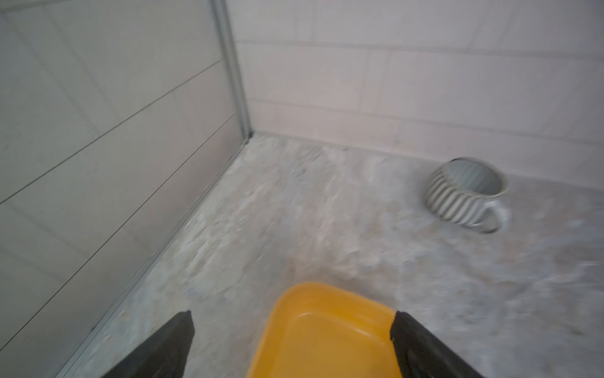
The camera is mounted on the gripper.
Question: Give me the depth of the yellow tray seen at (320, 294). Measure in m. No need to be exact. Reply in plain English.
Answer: In this image, the depth of the yellow tray seen at (320, 294) is roughly 0.26 metres.

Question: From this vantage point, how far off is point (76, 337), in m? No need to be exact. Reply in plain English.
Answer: The range from the camera to point (76, 337) is 0.32 metres.

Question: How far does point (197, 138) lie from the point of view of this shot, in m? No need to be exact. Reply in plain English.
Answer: Looking through the camera, point (197, 138) is about 0.47 metres away.

